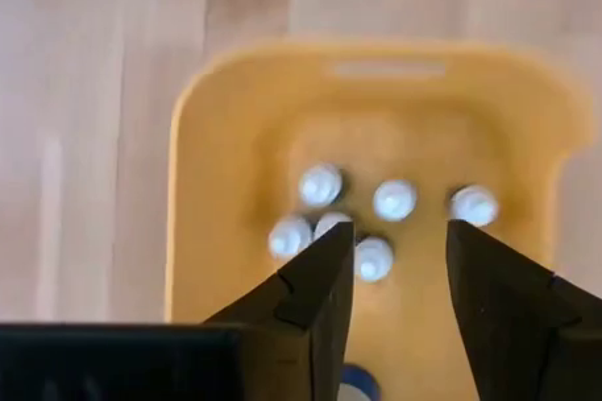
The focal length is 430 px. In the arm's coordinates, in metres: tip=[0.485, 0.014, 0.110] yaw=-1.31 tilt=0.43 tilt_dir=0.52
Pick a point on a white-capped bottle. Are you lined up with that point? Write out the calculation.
White-capped bottle: at (473, 205)
Spot straight below the gripper: (410, 220)
Offset right in the image: about 0.027 m
Offset up in the image: about 0.009 m
Image right, in the arm's axes = (cos(yaw), sin(yaw)) = (cos(-1.31), sin(-1.31)) = (0.258, -0.966)
Image up, in the arm's axes = (-sin(yaw), cos(yaw)) = (0.966, 0.258)
Move = offset right * image right + offset up * image up = 0.027 * (0.258, -0.966) + 0.009 * (0.966, 0.258) = (0.016, -0.024) m
Target = tip + move = (0.485, 0.014) + (0.016, -0.024) = (0.501, -0.010) m
Length of the move = sqrt(0.016^2 + (-0.024)^2) = 0.029 m
Lined up (within 0.02 m)? 0.029 >= 0.02, so no
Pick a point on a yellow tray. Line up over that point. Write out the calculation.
Yellow tray: at (447, 116)
Spot straight below the gripper: (410, 220)
Offset right in the image: about 0.019 m
Offset up in the image: about 0.052 m
Image right, in the arm's axes = (cos(yaw), sin(yaw)) = (cos(-1.31), sin(-1.31)) = (0.258, -0.966)
Image up, in the arm's axes = (-sin(yaw), cos(yaw)) = (0.966, 0.258)
Move = offset right * image right + offset up * image up = 0.019 * (0.258, -0.966) + 0.052 * (0.966, 0.258) = (0.055, -0.005) m
Target = tip + move = (0.485, 0.014) + (0.055, -0.005) = (0.540, 0.009) m
Length of the move = sqrt(0.055^2 + (-0.005)^2) = 0.055 m
Already lined up (within 0.02 m)? 0.055 >= 0.02, so no
